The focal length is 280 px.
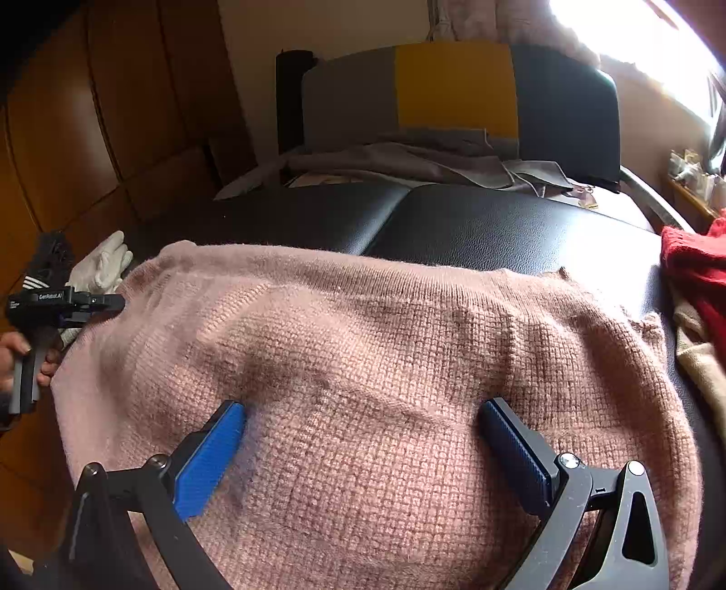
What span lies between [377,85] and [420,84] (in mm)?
123

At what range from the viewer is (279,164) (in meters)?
0.76

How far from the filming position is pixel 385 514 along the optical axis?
0.09 meters

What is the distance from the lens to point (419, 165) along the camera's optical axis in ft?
1.82

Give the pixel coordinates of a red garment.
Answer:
(694, 272)

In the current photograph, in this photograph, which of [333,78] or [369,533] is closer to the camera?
[369,533]

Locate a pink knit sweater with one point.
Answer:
[372, 344]

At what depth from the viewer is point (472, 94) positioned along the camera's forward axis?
0.54 meters

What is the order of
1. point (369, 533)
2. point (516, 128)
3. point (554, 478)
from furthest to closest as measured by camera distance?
point (516, 128) → point (369, 533) → point (554, 478)

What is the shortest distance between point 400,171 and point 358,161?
0.12 m

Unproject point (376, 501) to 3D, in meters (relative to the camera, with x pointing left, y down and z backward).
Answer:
(-0.008, 0.074, -0.093)

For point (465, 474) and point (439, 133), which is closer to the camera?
point (465, 474)

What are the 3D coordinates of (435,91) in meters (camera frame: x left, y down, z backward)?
(-0.215, -0.615, -0.571)

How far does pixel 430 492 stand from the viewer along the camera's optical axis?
93 mm

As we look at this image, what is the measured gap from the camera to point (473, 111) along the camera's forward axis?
0.57 m

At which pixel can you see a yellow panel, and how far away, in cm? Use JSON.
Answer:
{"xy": [454, 86], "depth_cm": 54.4}

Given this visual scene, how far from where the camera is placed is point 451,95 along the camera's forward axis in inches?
22.26

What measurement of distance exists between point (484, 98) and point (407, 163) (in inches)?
13.47

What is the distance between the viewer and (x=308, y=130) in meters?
0.76

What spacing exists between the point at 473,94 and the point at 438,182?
346 mm
